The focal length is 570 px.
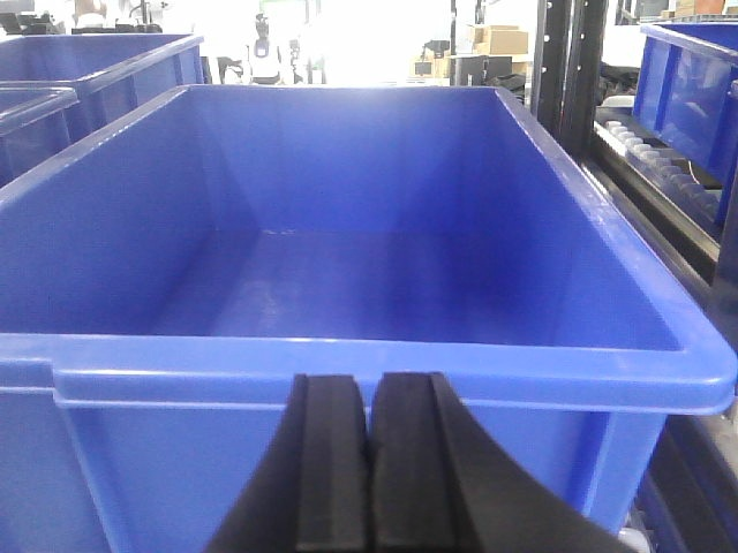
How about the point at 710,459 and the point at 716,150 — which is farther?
the point at 716,150

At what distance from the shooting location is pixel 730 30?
0.956 metres

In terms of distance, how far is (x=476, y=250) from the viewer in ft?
2.046

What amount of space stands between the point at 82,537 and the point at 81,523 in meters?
0.010

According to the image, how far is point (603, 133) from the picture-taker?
3.068ft

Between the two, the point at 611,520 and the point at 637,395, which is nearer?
the point at 637,395

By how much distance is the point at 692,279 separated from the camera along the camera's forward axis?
0.616m

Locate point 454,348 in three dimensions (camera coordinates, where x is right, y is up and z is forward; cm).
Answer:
(3.2, -3.3, 20.8)

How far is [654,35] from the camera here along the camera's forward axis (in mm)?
924

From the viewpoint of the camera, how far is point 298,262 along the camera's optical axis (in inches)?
23.97

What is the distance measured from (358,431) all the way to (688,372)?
0.505 ft

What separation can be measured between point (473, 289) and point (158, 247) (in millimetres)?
297

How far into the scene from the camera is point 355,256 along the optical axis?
62.0 centimetres

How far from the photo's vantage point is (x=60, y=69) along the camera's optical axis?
3.376 feet

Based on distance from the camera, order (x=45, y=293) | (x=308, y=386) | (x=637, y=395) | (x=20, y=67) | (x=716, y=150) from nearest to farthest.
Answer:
(x=308, y=386)
(x=637, y=395)
(x=45, y=293)
(x=716, y=150)
(x=20, y=67)

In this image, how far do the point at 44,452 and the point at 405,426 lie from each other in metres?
0.201

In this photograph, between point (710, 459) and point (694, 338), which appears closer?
point (694, 338)

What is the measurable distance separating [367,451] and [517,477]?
2.3cm

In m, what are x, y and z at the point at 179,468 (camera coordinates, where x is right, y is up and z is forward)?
(-0.077, -0.085, 0.235)

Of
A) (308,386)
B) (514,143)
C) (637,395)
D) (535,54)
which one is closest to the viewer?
(308,386)

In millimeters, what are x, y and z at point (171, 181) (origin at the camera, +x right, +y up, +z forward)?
(-189, 75, 553)

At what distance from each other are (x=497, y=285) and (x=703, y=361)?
33.9cm

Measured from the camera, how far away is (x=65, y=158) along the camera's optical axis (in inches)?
15.57
